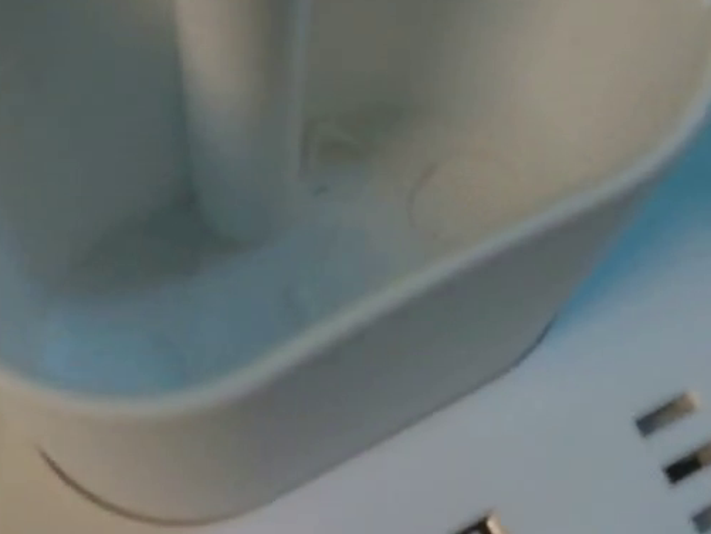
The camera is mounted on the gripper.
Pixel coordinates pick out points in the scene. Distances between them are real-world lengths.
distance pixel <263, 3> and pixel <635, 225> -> 6.0 centimeters
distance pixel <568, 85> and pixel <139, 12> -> 4.7 centimeters
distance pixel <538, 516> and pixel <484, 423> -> 1.2 centimeters
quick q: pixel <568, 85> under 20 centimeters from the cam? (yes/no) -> yes
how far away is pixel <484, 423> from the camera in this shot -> 14.2 centimeters
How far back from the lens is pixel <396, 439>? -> 14.1 centimeters
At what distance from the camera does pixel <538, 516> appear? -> 13.8 centimeters
